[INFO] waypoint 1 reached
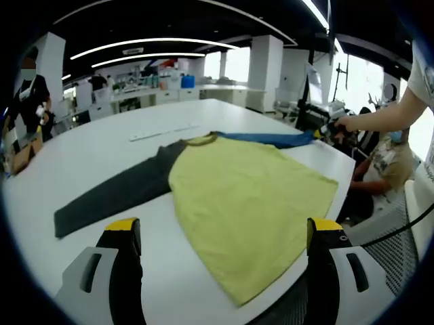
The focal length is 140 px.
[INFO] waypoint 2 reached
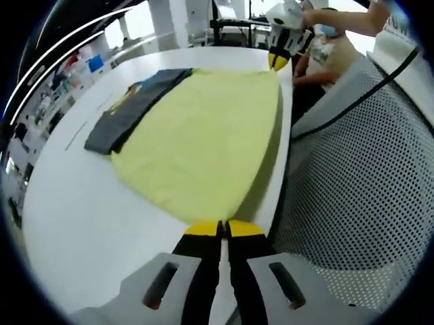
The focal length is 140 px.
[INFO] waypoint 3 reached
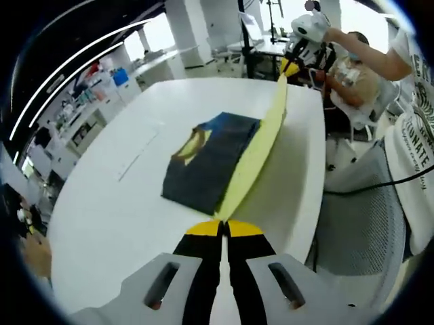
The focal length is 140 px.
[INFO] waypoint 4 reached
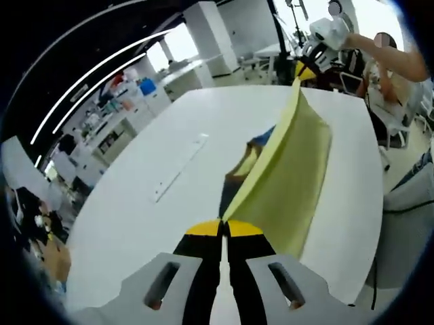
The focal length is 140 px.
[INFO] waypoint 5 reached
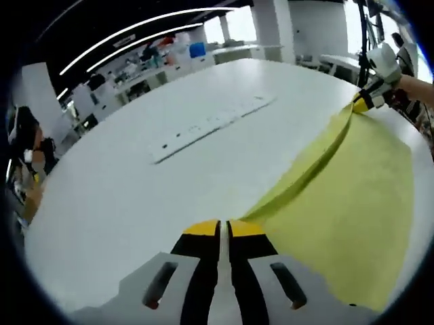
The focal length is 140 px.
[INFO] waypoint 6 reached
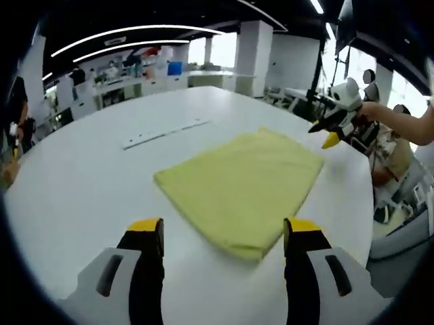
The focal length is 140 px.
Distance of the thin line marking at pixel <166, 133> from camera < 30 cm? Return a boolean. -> False
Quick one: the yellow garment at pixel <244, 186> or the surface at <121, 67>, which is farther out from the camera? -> The surface at <121, 67>
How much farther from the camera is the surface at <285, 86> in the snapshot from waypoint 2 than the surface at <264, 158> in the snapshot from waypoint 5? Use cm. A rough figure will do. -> 10 cm
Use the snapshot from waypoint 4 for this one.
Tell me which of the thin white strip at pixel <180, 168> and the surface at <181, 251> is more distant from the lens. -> The thin white strip at pixel <180, 168>
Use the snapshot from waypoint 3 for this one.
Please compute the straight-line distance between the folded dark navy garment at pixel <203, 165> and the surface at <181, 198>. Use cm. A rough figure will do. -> Roughly 10 cm
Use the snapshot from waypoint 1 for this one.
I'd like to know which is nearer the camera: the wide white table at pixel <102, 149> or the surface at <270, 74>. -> The wide white table at pixel <102, 149>
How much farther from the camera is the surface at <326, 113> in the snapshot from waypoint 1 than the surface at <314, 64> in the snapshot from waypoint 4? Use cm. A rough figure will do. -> 36 cm
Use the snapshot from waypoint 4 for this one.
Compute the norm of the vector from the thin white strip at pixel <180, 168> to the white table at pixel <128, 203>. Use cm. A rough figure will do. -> Roughly 25 cm
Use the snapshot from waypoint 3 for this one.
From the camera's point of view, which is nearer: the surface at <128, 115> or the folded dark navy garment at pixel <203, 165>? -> The folded dark navy garment at pixel <203, 165>
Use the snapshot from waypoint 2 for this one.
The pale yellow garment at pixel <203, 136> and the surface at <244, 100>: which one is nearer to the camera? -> The pale yellow garment at pixel <203, 136>
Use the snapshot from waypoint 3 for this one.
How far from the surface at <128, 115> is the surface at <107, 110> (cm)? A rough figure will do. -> Roughly 153 cm
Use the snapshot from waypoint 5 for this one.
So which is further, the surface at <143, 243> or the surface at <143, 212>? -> The surface at <143, 212>
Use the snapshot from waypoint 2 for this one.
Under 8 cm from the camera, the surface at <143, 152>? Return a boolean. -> False
